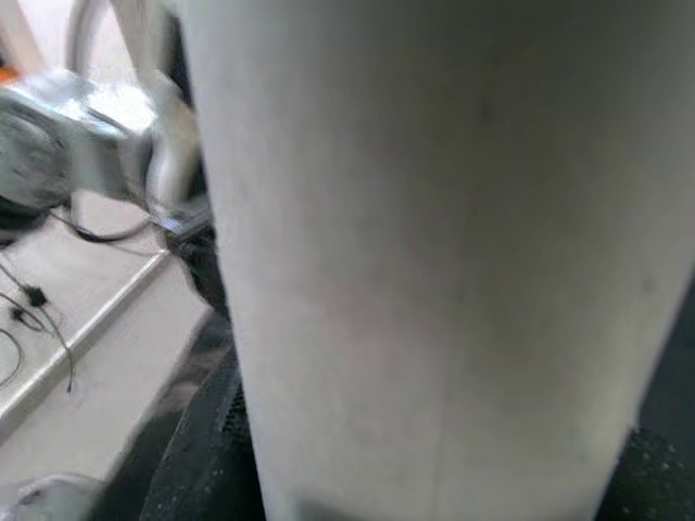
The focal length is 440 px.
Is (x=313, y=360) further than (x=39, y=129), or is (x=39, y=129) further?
(x=39, y=129)

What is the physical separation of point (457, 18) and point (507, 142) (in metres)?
0.01

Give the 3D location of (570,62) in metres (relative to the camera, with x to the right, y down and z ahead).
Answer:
(0.020, -0.017, 0.038)

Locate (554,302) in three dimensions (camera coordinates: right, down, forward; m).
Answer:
(0.022, 0.005, 0.046)

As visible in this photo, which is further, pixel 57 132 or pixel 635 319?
pixel 57 132

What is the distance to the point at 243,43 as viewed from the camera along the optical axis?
0.04 metres

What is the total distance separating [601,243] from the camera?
0.145 feet

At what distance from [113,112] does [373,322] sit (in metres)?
0.23

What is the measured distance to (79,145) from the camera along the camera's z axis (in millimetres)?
231

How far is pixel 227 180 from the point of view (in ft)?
0.17

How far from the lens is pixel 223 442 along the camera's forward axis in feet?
0.20

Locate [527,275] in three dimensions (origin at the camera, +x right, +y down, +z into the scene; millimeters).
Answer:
(19, 2, 45)

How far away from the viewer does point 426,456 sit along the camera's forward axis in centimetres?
5.5

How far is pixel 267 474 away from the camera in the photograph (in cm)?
6.1

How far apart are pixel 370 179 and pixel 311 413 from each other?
31mm

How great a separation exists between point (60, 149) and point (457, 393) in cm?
25.6

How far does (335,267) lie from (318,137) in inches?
0.55

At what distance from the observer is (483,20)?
0.121 ft

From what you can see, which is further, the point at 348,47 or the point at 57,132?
the point at 57,132

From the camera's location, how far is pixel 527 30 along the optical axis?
0.04 m
